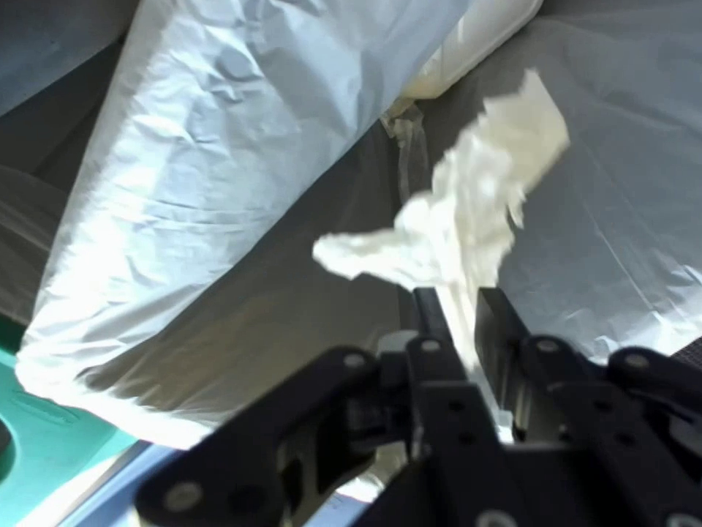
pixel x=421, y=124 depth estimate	53 centimetres
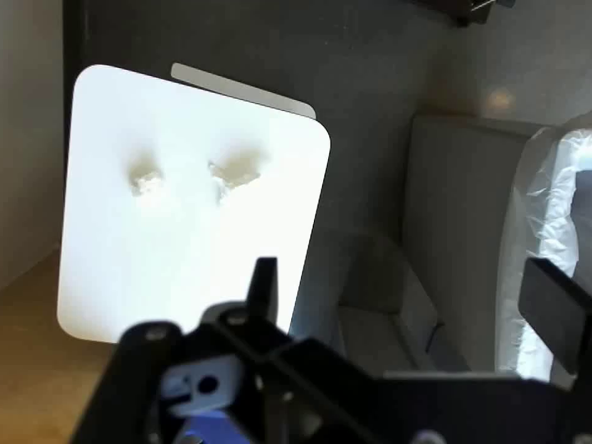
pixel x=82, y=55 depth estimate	120 centimetres
